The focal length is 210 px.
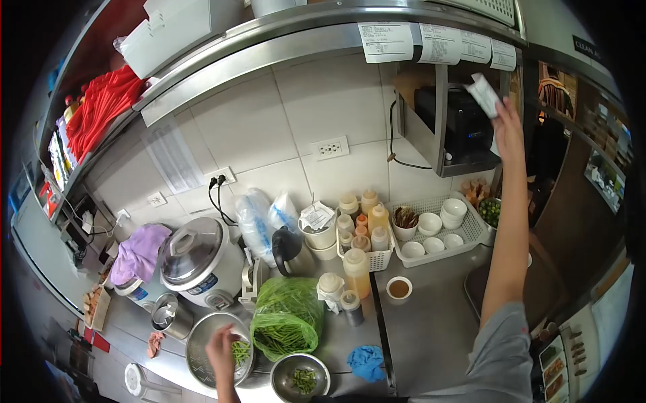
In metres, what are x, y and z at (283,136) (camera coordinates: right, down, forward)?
(-0.134, -0.240, 0.630)

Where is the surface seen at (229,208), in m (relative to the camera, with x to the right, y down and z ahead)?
(-0.396, -0.010, 0.799)

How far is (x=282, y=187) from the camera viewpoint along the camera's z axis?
2.501 ft

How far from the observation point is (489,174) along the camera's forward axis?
729 mm

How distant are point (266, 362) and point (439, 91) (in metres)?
0.897

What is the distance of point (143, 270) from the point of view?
56.1 cm

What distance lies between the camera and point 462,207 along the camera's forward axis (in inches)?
27.90

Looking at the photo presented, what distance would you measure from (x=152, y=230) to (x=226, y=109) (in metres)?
0.612

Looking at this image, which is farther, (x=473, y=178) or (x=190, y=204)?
(x=190, y=204)

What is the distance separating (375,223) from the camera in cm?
65.2

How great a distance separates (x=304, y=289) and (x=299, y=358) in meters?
0.231

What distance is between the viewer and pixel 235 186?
0.748m

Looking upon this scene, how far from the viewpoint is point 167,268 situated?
609mm

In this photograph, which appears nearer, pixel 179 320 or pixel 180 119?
pixel 180 119

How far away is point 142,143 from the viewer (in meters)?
0.543

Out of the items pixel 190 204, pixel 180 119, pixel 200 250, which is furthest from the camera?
pixel 190 204

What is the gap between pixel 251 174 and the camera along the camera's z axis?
72.1 cm

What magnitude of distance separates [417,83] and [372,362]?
760 millimetres

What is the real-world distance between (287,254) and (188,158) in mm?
522

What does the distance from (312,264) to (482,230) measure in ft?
2.225

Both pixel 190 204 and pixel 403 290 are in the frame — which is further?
pixel 190 204

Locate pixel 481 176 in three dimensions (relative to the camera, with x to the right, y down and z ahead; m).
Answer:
(0.751, -0.166, 0.776)

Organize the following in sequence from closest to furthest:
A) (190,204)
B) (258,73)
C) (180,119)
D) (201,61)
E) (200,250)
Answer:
(201,61)
(258,73)
(180,119)
(200,250)
(190,204)
